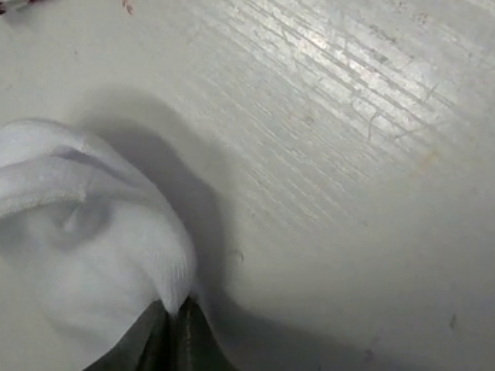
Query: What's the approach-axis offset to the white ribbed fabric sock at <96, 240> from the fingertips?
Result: Looks like 16 millimetres.
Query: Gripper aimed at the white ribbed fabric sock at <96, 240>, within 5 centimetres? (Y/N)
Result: Y.
